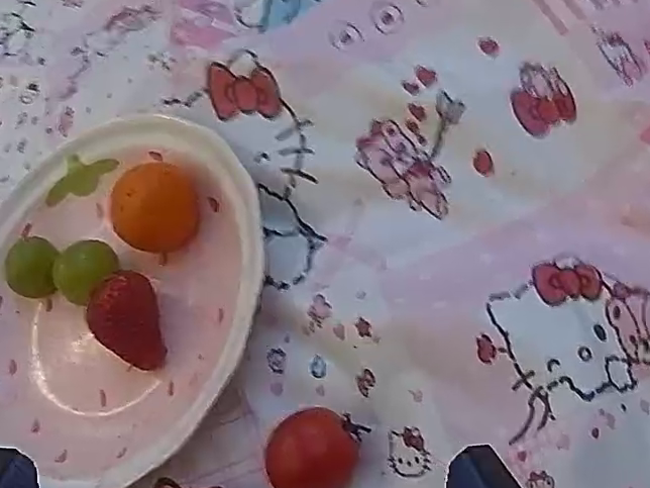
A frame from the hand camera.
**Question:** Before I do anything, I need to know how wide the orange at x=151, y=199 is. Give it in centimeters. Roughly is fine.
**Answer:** about 4 cm

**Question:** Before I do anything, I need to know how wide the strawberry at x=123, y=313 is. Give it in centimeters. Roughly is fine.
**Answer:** about 3 cm

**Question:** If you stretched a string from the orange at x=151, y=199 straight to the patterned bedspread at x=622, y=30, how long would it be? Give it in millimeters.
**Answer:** about 213 mm

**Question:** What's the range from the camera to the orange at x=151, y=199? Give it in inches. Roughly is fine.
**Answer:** about 11 in

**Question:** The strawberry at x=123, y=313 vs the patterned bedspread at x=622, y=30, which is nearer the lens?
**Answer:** the patterned bedspread

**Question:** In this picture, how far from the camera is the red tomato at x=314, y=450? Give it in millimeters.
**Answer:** about 200 mm

